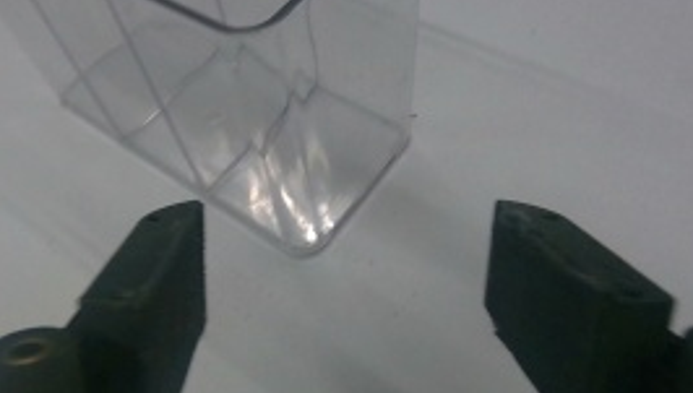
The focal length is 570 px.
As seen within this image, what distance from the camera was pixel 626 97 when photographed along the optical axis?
0.19 m

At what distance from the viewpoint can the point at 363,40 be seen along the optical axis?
0.13 m

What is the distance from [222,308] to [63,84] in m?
0.10

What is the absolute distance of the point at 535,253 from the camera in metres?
0.09

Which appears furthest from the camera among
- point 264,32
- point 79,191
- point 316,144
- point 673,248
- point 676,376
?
point 79,191

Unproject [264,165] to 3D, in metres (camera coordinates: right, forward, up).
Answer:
(-0.020, 0.134, 0.007)

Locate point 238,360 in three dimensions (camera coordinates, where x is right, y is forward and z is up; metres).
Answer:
(-0.030, 0.152, -0.045)

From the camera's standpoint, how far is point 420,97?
201 millimetres

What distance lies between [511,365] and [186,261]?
98 millimetres

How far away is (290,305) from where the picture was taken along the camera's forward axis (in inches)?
6.30

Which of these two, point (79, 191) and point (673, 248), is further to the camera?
point (79, 191)

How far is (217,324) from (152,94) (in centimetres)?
6.6

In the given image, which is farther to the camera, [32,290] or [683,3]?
[683,3]

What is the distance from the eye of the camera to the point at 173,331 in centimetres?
7.7

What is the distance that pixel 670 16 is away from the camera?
8.43 inches

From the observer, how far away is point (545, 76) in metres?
0.20

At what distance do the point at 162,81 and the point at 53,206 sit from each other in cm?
8.3

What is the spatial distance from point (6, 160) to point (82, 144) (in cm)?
2.9

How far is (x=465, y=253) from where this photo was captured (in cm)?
16.6

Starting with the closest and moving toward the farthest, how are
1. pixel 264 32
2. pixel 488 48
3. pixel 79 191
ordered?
pixel 264 32 → pixel 79 191 → pixel 488 48

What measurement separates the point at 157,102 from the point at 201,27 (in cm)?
5.3

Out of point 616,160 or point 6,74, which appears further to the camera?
point 6,74

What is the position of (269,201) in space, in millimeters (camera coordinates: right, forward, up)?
(-21, 152, -1)
